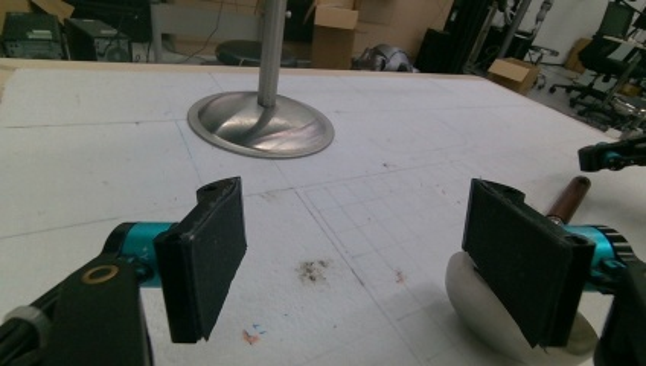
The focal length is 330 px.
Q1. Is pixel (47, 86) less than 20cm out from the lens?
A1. No

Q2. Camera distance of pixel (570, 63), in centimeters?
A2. 369.0cm

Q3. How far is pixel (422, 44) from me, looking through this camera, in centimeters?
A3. 311.0cm

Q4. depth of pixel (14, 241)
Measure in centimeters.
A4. 17.6cm

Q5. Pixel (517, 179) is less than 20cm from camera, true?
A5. No

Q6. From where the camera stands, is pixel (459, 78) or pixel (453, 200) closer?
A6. Pixel (453, 200)

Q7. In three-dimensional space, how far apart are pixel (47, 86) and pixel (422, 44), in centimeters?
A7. 327.2cm

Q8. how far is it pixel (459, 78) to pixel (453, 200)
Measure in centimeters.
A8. 48.6cm

